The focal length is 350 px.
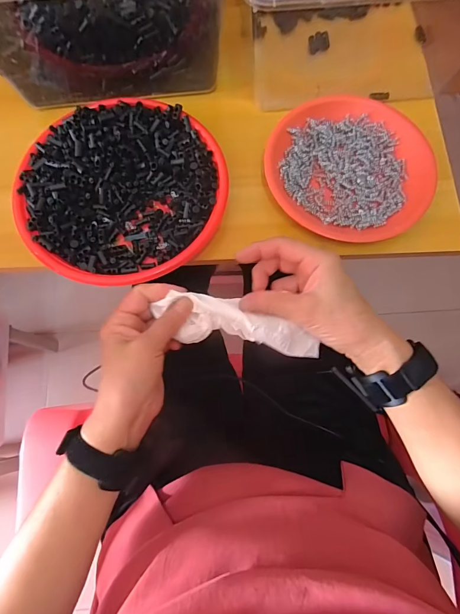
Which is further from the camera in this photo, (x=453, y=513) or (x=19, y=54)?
(x=19, y=54)

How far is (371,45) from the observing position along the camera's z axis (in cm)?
47.5

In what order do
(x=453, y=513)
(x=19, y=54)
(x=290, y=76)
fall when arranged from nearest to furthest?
(x=453, y=513) < (x=19, y=54) < (x=290, y=76)

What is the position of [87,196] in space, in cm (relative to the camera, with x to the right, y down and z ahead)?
(-16.2, -12.6, 39.7)

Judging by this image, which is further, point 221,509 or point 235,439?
point 235,439

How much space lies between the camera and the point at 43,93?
447mm

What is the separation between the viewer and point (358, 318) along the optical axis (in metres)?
0.279

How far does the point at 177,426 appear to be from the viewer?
0.504 m

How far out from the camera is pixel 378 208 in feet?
1.343

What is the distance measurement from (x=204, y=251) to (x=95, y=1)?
28.9 centimetres

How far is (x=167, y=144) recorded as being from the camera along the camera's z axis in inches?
16.29

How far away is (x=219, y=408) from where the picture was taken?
0.528 meters

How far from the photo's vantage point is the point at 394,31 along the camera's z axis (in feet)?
1.572

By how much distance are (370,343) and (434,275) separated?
93.3 cm

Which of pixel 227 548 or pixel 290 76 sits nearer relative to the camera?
pixel 227 548

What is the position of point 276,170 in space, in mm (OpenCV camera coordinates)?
(54, -161, 408)

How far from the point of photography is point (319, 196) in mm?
417

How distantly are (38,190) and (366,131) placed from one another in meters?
0.401

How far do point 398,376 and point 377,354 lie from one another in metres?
0.023

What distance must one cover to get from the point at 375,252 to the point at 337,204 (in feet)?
0.246

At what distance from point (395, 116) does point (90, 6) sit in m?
0.367

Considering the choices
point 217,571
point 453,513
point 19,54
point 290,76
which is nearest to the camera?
point 217,571

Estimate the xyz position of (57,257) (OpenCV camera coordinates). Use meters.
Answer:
(-0.190, -0.055, 0.384)
